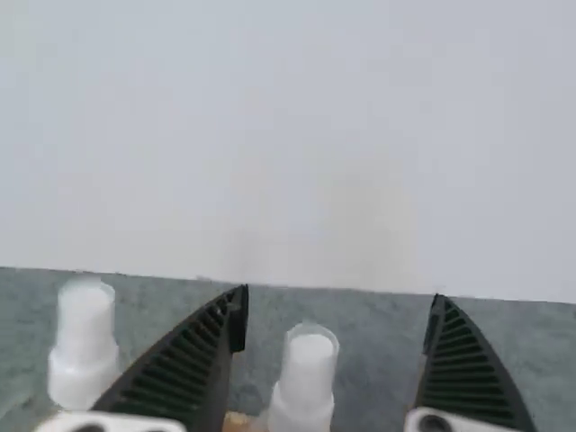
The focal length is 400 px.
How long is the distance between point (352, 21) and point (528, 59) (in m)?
0.126

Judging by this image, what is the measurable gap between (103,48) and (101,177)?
0.344 ft

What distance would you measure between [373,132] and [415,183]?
0.067 m

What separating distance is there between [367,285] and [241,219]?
5.89 inches

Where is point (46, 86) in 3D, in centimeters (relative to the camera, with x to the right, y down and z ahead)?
(-17.6, -9.2, 28.7)

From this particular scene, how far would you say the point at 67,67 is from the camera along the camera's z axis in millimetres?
278

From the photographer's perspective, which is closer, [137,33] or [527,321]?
[137,33]

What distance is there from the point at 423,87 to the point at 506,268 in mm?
219

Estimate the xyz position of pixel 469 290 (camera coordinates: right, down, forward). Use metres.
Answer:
(0.180, 0.076, 0.421)

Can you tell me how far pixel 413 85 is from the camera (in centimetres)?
28.6

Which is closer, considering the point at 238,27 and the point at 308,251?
the point at 238,27

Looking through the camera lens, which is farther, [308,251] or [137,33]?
[308,251]

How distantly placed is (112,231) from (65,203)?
0.045 metres

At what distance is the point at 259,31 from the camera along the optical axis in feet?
0.857

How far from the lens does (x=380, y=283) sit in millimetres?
413

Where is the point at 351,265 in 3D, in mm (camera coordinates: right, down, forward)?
(55, 48, 400)

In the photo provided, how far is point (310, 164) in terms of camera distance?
32.3 centimetres

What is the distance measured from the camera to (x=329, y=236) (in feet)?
1.237

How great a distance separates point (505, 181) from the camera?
34.4 cm

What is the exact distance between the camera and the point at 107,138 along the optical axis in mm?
310

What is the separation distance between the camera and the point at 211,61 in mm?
274
